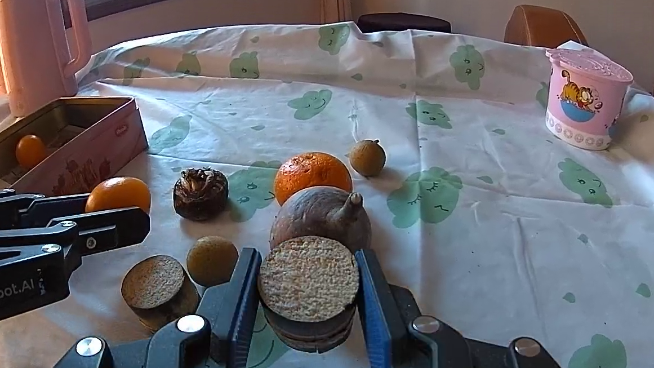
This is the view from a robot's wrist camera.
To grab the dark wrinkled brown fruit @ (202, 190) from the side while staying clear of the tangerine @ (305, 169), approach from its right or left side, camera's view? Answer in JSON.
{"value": "left"}
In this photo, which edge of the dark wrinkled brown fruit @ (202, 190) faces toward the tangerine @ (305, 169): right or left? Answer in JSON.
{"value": "right"}
